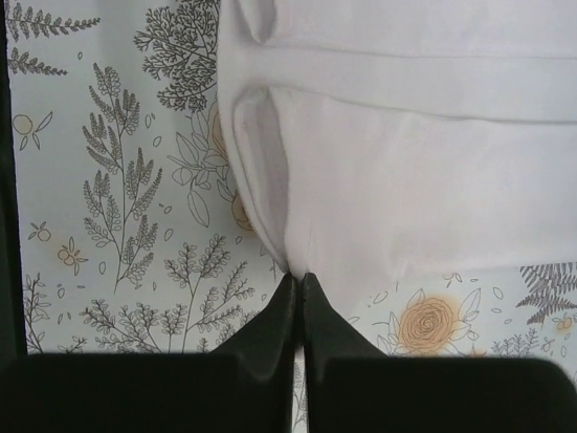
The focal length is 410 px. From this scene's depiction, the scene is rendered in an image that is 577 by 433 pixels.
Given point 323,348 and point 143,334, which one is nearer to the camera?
point 323,348

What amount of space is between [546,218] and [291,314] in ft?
0.782

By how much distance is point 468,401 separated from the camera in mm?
31

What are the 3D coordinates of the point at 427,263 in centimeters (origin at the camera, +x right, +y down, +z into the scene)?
(8.8, 3.0, 25.5)

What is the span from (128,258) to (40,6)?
0.392 ft

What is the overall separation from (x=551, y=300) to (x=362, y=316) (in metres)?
0.152

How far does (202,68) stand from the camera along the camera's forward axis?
0.670 feet

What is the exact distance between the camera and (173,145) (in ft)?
0.684

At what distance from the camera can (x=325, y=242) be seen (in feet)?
0.778

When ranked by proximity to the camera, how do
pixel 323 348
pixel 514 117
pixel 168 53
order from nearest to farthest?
pixel 323 348
pixel 168 53
pixel 514 117

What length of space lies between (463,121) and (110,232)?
206mm

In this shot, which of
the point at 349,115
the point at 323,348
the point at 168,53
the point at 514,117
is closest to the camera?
the point at 323,348

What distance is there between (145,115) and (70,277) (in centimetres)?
9.0

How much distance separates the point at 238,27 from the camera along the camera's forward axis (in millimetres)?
201

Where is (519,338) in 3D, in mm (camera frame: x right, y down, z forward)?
(171, 89, 292)

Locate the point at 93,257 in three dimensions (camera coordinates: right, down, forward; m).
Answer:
(-0.099, 0.021, 0.211)

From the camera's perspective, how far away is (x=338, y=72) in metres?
0.217

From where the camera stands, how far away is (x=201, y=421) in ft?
0.100

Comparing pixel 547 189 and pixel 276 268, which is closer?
pixel 276 268

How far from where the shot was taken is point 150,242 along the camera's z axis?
0.216m

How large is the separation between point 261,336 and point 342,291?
0.164 meters

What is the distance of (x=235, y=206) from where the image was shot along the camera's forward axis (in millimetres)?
222

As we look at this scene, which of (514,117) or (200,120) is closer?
(200,120)
